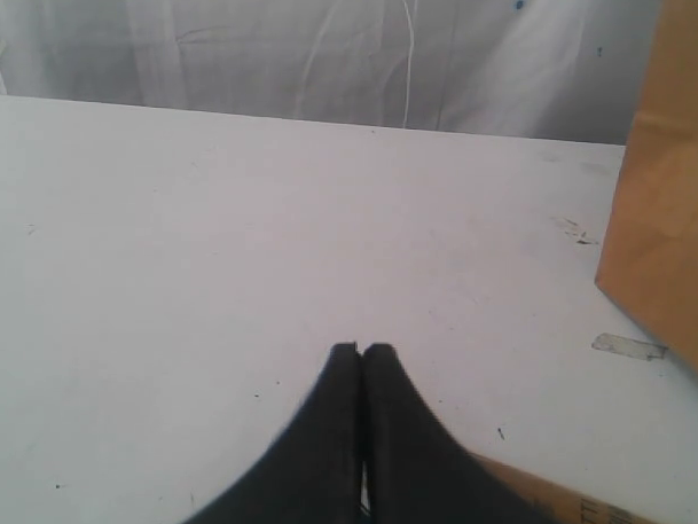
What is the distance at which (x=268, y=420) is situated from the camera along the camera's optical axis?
0.324 meters

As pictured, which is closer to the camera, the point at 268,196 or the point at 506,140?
the point at 268,196

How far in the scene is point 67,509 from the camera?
273mm

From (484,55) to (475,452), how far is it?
0.590 m

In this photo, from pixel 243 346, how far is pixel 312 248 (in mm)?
128

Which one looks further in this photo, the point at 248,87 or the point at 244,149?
the point at 248,87

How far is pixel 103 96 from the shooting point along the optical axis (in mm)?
796

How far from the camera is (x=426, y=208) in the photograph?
1.802ft

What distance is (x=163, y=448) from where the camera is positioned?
0.304 metres

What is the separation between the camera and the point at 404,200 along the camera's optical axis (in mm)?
558

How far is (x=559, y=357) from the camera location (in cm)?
38.8

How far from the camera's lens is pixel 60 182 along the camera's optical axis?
52.8cm

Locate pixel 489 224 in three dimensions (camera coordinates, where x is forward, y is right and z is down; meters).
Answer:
(0.534, 0.134, -0.036)

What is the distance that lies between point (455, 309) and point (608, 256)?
0.130 m

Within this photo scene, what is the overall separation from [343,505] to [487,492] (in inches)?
0.68

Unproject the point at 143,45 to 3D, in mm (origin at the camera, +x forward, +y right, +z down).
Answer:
(754, -276, -292)

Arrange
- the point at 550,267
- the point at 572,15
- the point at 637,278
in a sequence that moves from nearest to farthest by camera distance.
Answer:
1. the point at 637,278
2. the point at 550,267
3. the point at 572,15

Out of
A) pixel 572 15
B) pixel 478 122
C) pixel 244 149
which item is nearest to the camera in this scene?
pixel 244 149

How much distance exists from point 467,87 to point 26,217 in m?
0.567

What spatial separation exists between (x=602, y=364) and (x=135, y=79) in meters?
0.691

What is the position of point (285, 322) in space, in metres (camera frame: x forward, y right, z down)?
(0.392, -0.043, 0.042)

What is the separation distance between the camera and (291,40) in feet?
2.447

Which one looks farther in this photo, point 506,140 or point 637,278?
point 506,140
